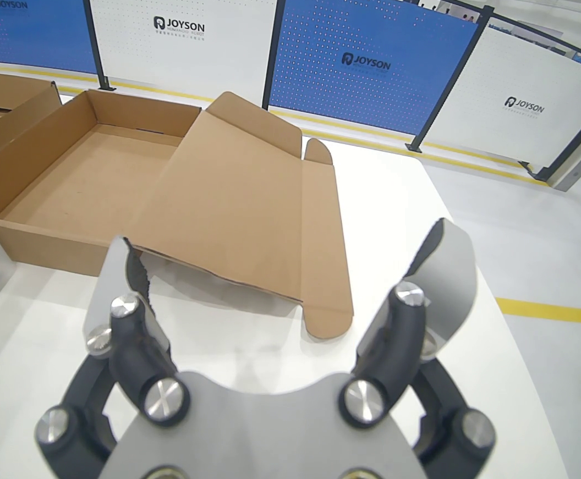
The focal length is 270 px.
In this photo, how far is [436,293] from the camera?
0.281 ft

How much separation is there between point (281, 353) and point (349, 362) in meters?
0.072

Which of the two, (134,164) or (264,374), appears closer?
(264,374)

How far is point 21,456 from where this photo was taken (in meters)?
0.174

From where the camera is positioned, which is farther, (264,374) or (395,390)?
(264,374)

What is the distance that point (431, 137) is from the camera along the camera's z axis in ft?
8.244

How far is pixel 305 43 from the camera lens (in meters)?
1.951

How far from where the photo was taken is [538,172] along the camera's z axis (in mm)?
2749

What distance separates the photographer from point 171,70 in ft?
6.877

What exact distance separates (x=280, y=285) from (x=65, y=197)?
0.323m

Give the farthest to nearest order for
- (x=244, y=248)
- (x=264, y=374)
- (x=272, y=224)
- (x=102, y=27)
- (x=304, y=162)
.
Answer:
(x=102, y=27)
(x=304, y=162)
(x=272, y=224)
(x=244, y=248)
(x=264, y=374)

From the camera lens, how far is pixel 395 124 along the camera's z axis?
244.2cm

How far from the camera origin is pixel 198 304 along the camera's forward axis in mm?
287

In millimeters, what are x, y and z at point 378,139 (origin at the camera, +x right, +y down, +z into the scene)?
(831, -938, 2496)

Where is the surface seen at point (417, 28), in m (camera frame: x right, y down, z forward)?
(0.947, -1.547, 1.852)

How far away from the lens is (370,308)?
336mm

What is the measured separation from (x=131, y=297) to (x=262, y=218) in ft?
0.927

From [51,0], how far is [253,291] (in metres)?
2.990

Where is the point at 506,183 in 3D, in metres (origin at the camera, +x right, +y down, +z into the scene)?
(1.972, -0.504, 2.451)

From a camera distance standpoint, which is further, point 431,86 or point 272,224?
point 431,86

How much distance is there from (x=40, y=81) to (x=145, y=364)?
0.608 meters

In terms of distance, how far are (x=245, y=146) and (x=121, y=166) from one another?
0.204m

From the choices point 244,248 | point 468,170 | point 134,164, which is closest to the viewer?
point 244,248
